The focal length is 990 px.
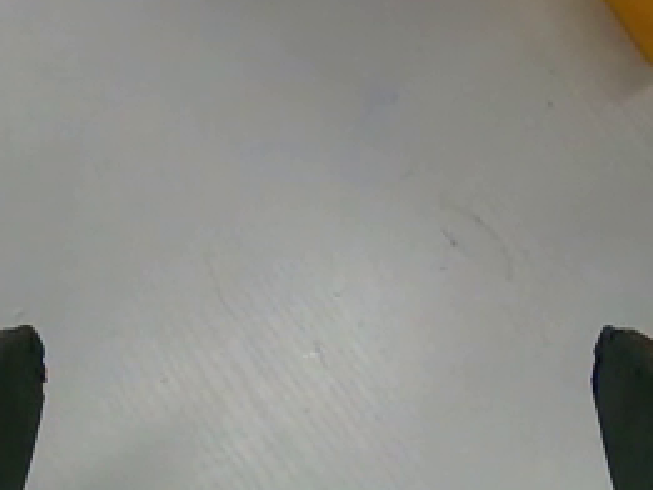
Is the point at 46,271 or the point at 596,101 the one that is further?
the point at 596,101

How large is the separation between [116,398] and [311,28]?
18.0 cm

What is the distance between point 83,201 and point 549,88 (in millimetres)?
219

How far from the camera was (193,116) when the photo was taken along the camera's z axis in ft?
1.348

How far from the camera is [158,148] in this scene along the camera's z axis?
404mm

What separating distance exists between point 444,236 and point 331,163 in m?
0.058

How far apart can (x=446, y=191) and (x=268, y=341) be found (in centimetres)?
10.5

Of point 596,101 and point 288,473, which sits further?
point 596,101

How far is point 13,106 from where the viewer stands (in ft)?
1.288

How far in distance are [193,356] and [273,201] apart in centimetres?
7.3

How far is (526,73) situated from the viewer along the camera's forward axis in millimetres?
457

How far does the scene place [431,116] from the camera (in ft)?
1.442

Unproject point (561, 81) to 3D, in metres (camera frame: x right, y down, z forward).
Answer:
(0.111, -0.077, 0.461)

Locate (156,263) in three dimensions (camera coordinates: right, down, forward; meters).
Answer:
(-0.068, 0.007, 0.394)

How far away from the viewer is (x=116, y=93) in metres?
0.404

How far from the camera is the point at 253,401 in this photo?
39.3cm

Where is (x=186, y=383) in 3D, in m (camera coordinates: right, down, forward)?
(-0.055, 0.054, 0.387)

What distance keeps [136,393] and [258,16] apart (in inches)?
6.70

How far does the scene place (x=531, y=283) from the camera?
43.6 cm

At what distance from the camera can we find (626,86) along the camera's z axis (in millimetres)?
470
